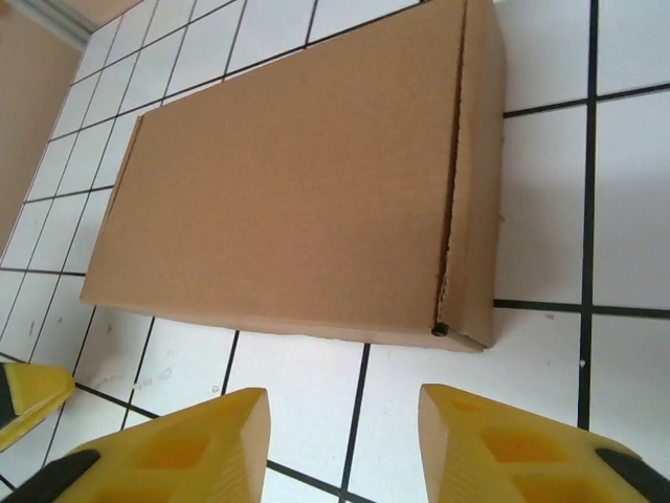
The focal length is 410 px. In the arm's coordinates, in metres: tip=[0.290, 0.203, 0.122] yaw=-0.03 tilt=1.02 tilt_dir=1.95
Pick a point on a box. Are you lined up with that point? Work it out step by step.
Box: pixel (312, 196)
Spot straight below the gripper: (484, 425)
Gap right in the picture ≈ -0.049 m
Gap up in the picture ≈ 0.104 m
Picture right, in the arm's axes = (cos(yaw), sin(yaw)) = (cos(-0.03), sin(-0.03)) = (1.000, -0.030)
Picture up, in the arm's axes = (-sin(yaw), cos(yaw)) = (0.030, 1.000)
Move = gap right × picture right + gap up × picture up = -0.049 × (1.000, -0.030) + 0.104 × (0.030, 1.000) = (-0.046, 0.105) m
Target = tip + move = (0.290, 0.203) + (-0.046, 0.105) = (0.244, 0.308) m
Length of the move = √((-0.046)² + 0.105²) = 0.115 m
Lined up (within 0.02 m)? 0.115 ≥ 0.02, so no
